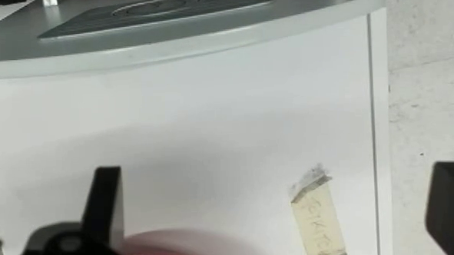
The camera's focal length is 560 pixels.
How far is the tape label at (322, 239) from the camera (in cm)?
34.5
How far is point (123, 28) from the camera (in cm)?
30.5
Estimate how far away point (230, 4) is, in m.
0.318
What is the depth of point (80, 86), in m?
0.320
